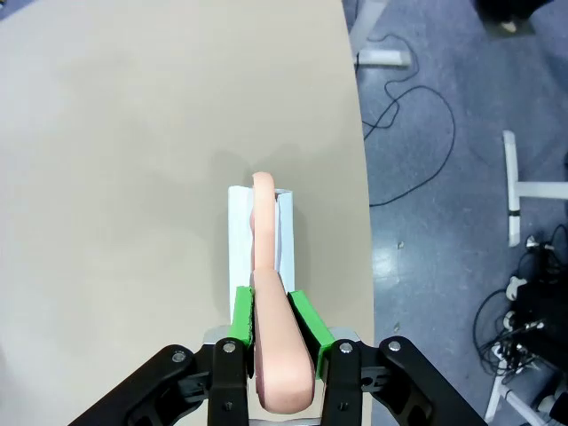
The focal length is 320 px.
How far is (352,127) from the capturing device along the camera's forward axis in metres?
0.254

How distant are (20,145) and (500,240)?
1.388 metres

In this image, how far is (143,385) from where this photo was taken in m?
0.087

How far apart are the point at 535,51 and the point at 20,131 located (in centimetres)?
174.5

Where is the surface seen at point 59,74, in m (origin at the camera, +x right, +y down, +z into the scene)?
(-0.226, -0.145, 0.244)

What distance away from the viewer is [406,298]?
1.065 m

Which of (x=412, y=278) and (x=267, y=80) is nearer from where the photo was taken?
(x=267, y=80)

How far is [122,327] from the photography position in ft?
0.878

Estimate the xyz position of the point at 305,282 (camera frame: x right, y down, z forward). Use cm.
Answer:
(1.8, 5.4, 26.5)

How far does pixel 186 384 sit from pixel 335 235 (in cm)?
18.6

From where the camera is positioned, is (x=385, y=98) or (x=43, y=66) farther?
(x=385, y=98)

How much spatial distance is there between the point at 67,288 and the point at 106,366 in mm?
89

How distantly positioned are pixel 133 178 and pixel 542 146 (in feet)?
4.833

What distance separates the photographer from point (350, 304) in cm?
26.8

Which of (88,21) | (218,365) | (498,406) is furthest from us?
(498,406)

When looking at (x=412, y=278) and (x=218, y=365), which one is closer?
(x=218, y=365)

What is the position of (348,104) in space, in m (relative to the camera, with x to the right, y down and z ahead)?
(0.053, -0.095, 0.252)

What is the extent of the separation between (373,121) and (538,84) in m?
0.858

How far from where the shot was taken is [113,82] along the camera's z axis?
0.247m

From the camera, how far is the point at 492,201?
1042 millimetres

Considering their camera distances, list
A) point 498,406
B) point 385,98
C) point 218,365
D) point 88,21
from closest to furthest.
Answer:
point 218,365
point 88,21
point 385,98
point 498,406

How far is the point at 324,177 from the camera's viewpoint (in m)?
0.258

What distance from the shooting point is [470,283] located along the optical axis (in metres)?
1.066
